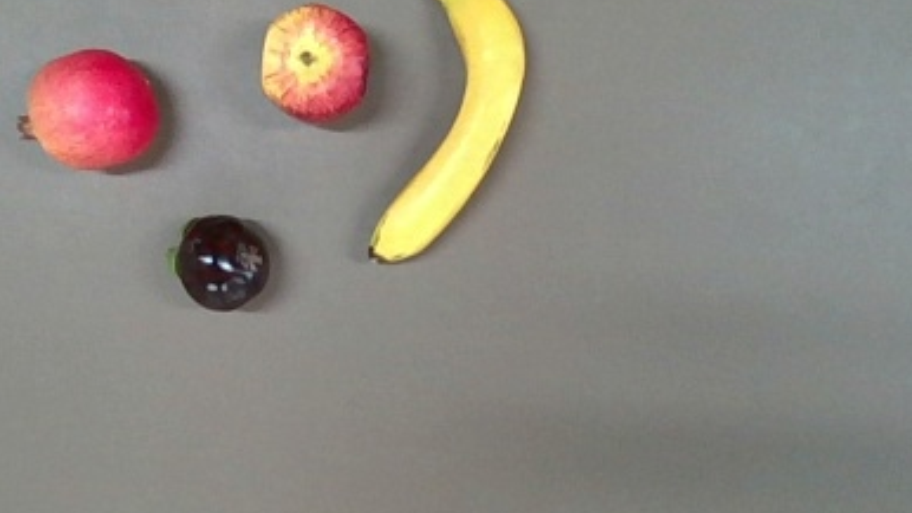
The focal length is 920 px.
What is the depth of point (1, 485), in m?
0.65
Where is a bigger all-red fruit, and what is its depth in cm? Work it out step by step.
Position in the image: (93, 109)
Edge pixels: (38, 74), (146, 146)
Size in pixels = √((146 − 38)² + (146 − 74)²) = 130 px
Physical size ≈ 7.7 cm
Depth = focal length × physical size / size in pixels = 920 × 7.7 / 130 = 54.5 cm
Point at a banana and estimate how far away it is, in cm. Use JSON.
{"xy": [487, 29], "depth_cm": 56.1}
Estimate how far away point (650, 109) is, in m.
0.59
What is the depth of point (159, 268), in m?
0.62
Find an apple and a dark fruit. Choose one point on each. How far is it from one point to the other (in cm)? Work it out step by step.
Apple: pixel (315, 76), depth ≈ 54.0 cm
Dark fruit: pixel (220, 258), depth ≈ 56.9 cm
Difference in the image plane ≈ 12.2 cm
Depth difference = 56.9 − 54.0 = 2.9 cm
Straight-line distance = √(difference in the image plane² + depth difference²) = √(12.2² + 2.9²) = 12.5 cm
